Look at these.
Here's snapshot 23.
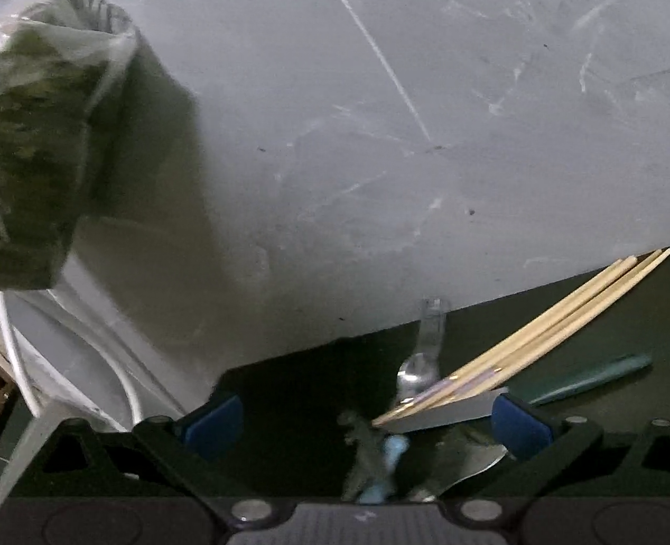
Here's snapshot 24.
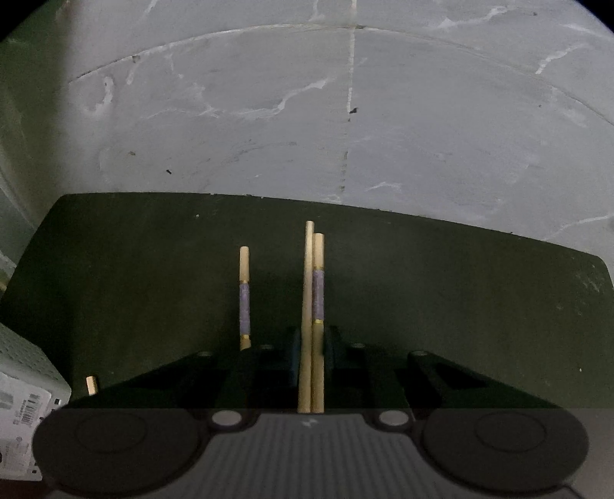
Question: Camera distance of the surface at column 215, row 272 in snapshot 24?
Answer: 0.196 m

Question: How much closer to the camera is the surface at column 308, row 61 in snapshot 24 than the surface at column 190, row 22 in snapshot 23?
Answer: 0.089 m

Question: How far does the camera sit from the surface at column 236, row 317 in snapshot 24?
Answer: 0.178 m

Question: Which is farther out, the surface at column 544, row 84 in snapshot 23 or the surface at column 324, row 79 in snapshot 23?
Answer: The surface at column 324, row 79 in snapshot 23

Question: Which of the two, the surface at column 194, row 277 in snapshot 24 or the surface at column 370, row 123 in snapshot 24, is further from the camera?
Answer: The surface at column 194, row 277 in snapshot 24

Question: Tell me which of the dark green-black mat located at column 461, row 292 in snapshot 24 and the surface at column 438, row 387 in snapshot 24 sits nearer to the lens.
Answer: The surface at column 438, row 387 in snapshot 24

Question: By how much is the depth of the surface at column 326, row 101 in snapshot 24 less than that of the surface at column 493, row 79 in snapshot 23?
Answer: 0.048 m

